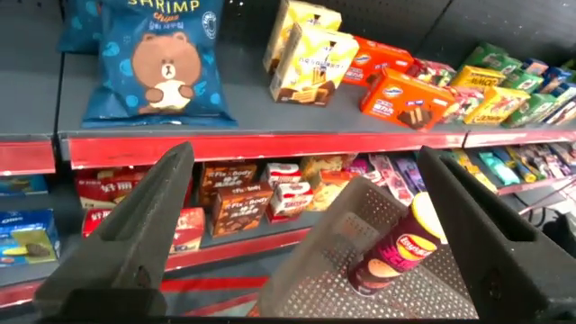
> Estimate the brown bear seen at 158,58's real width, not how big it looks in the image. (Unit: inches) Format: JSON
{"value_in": 3.0}
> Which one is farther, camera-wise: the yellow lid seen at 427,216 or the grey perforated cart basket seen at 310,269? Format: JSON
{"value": "grey perforated cart basket"}
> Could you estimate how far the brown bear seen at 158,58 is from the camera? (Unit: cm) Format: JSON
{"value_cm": 35.2}
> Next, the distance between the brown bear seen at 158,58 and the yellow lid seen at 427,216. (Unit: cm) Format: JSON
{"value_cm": 37.2}
